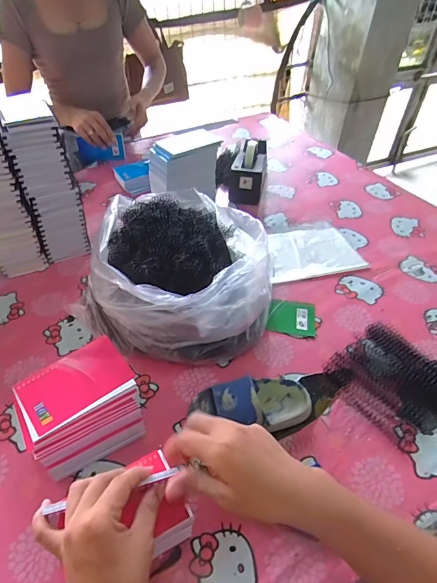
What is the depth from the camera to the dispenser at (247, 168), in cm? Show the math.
Edges: (251, 138), (245, 205)
True size parallel to the image plane: about 17.3 cm
Apparent size = sqrt((251 - 245)^2 + (205 - 138)^2) = 67 px
Focal length: about 390 px
Distance from the camera = focal length * true size / apparent size = 390 * 17.3 / 67 = 100.7 cm
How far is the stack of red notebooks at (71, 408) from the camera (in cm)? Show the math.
Edges: (24, 438), (135, 377)
True size parallel to the image plane: about 17.0 cm
Apparent size = sqrt((135 - 24)^2 + (438 - 377)^2) = 127 px
Distance from the camera = focal length * true size / apparent size = 390 * 17.0 / 127 = 52.2 cm
